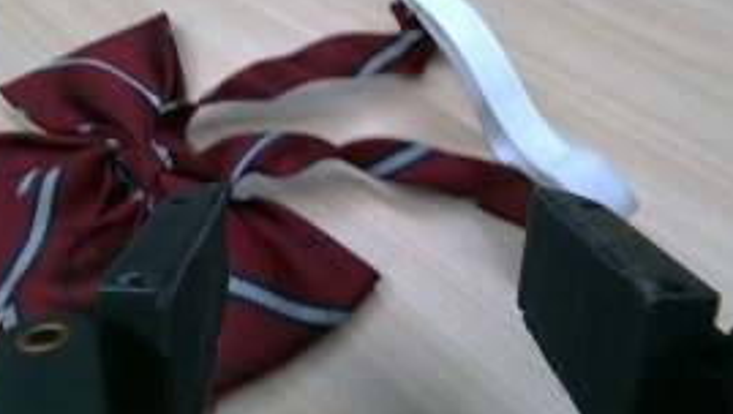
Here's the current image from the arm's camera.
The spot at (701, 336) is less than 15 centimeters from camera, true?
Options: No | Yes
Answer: Yes
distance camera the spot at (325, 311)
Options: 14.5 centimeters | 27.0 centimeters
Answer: 14.5 centimeters
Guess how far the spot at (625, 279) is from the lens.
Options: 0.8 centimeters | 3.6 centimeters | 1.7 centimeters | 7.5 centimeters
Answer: 7.5 centimeters
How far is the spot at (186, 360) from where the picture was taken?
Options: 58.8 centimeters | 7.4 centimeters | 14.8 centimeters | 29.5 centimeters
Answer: 7.4 centimeters
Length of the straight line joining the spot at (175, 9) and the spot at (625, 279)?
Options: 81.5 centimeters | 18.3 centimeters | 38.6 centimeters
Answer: 18.3 centimeters
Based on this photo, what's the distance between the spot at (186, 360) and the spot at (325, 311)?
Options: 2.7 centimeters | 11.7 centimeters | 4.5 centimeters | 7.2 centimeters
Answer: 7.2 centimeters
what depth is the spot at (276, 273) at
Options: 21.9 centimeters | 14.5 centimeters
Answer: 14.5 centimeters
